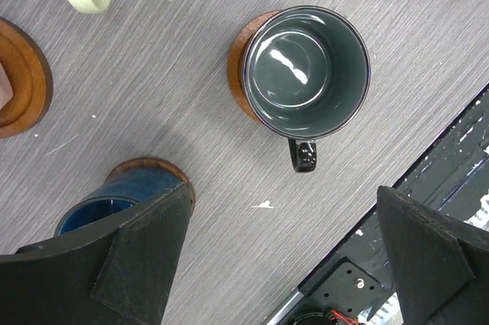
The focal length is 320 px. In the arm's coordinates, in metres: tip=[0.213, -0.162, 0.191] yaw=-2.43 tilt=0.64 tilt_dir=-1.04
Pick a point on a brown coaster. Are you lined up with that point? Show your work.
Brown coaster: at (4, 41)
Where the gripper would land if it went straight down: (262, 127)
Offset right in the image: about -0.214 m
Offset up in the image: about 0.081 m
Image right, in the arm's axes = (cos(yaw), sin(yaw)) = (cos(-2.43), sin(-2.43)) = (-0.757, -0.653)
Image up, in the arm's axes = (-sin(yaw), cos(yaw)) = (0.653, -0.757)
Move = offset right * image right + offset up * image up = -0.214 * (-0.757, -0.653) + 0.081 * (0.653, -0.757) = (0.215, 0.078) m
New position = tip + move = (0.213, -0.162) + (0.215, 0.078) = (0.428, -0.084) m
Distance to move = sqrt(0.215^2 + 0.078^2) = 0.229 m
Lined up (within 0.02 m)? 0.229 >= 0.02, so no
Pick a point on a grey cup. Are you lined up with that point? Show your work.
Grey cup: at (306, 63)
Where the gripper would land if it went straight down: (262, 127)
Offset right in the image: about 0.042 m
Offset up in the image: about 0.063 m
Image right, in the arm's axes = (cos(yaw), sin(yaw)) = (cos(-2.43), sin(-2.43)) = (-0.757, -0.653)
Image up, in the arm's axes = (-sin(yaw), cos(yaw)) = (0.653, -0.757)
Move = offset right * image right + offset up * image up = 0.042 * (-0.757, -0.653) + 0.063 * (0.653, -0.757) = (0.009, -0.075) m
New position = tip + move = (0.213, -0.162) + (0.009, -0.075) = (0.222, -0.237) m
Distance to move = sqrt(0.009^2 + (-0.075)^2) = 0.076 m
Lined up (within 0.02 m)? 0.076 >= 0.02, so no
